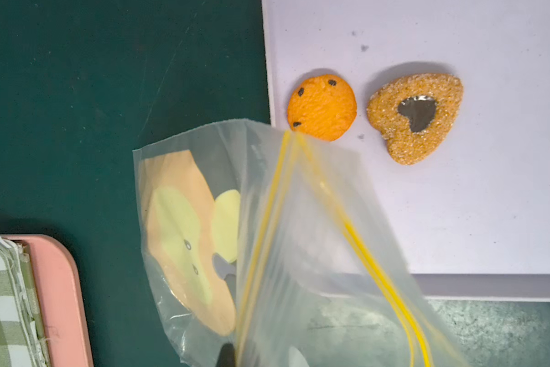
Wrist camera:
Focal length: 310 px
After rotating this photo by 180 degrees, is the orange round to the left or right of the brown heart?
Right.
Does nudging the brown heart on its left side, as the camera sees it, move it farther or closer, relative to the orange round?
Farther.
